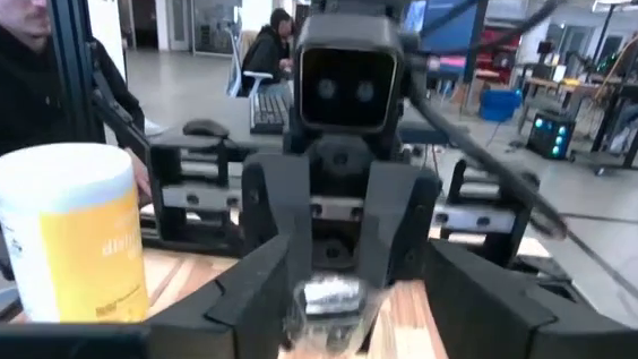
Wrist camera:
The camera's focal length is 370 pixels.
distance camera the point at (x=515, y=144)
Answer in millimeters. 4738
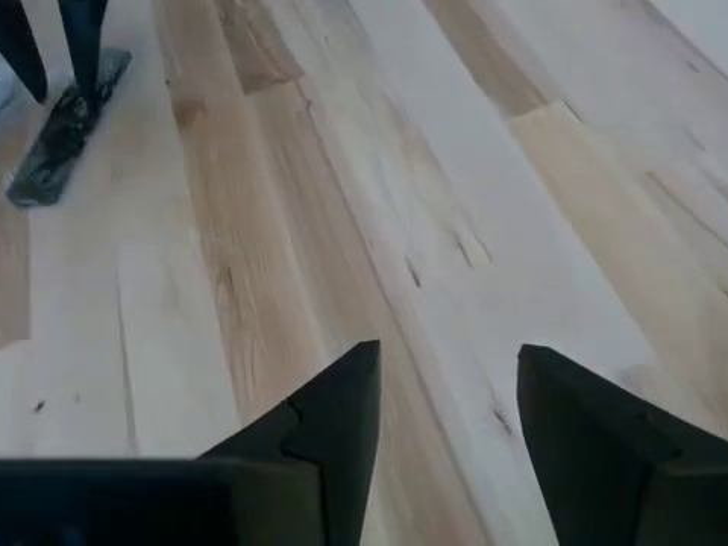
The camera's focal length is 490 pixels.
distance camera the point at (x=706, y=287)
Answer in millimeters. 211
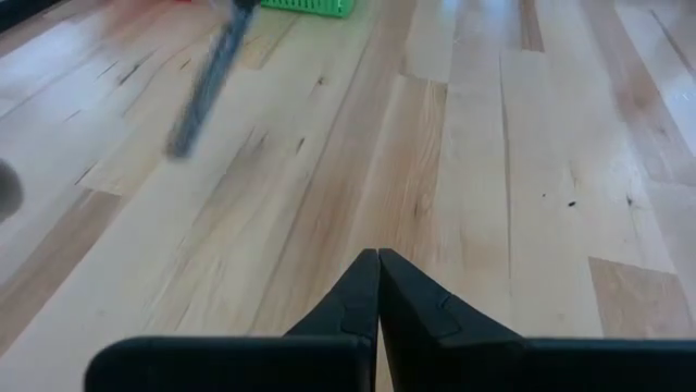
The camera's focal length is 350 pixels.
distance camera the point at (x=70, y=298)
Answer in millimeters. 169
